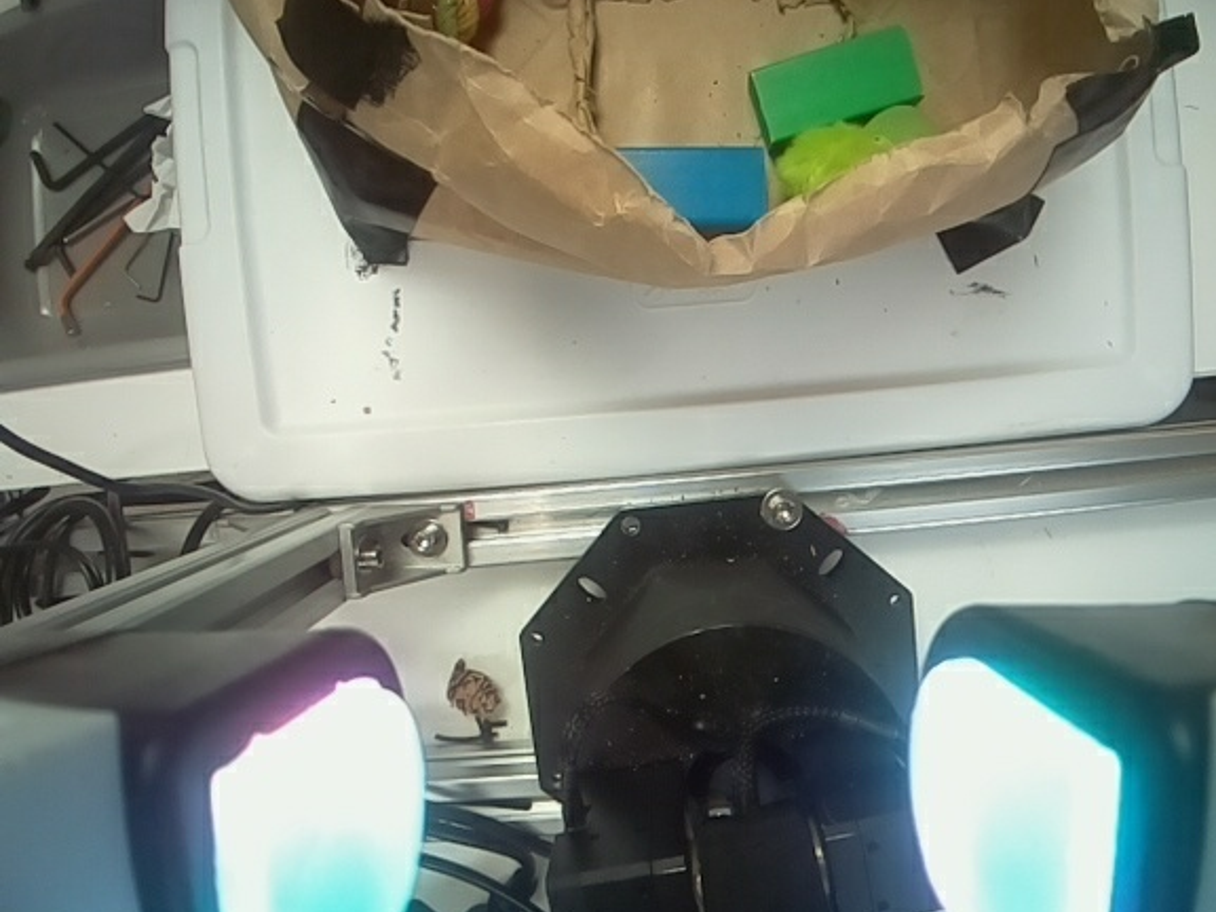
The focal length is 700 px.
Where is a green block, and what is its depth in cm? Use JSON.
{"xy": [847, 81], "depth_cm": 26.4}
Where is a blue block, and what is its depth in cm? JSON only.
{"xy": [714, 186], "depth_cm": 26.9}
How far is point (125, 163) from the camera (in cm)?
37.2
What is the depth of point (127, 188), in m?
0.37
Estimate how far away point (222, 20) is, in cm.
28.0
